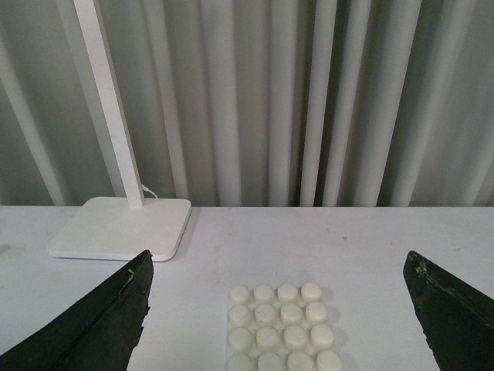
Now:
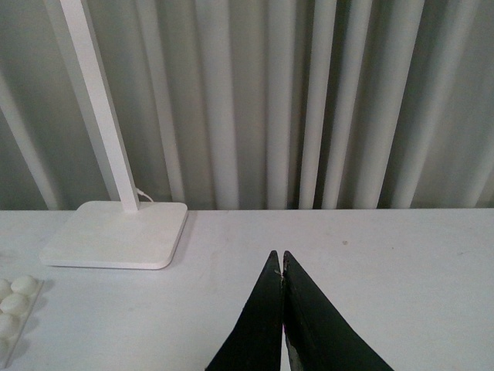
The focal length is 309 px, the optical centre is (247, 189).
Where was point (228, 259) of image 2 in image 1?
[231, 252]
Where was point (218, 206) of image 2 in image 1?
[220, 203]
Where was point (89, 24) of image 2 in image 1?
[100, 23]
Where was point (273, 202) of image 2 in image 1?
[275, 199]
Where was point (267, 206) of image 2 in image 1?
[269, 204]
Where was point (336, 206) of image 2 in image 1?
[337, 204]
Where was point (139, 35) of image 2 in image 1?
[146, 35]
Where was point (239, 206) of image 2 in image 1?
[241, 204]
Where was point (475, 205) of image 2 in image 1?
[472, 204]
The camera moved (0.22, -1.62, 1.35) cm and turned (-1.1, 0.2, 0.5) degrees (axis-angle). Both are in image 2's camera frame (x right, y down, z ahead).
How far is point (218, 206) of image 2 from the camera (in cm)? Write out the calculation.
In image 1: (220, 203)
Lens distortion: small
With the camera's turn undone = (220, 203) rotated by (1.1, -0.2, -0.5) degrees = (219, 197)
Parallax in y = 197 − 206 = -9 px, too small to triangulate
Depth ≈ 63.0 cm
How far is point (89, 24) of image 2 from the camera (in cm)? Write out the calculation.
In image 1: (100, 23)
Lens distortion: small
With the camera's turn undone = (100, 23) rotated by (1.1, -0.2, -0.5) degrees = (96, 16)
Parallax in y = 16 − 24 = -8 px, too small to triangulate
Depth ≈ 37.7 cm
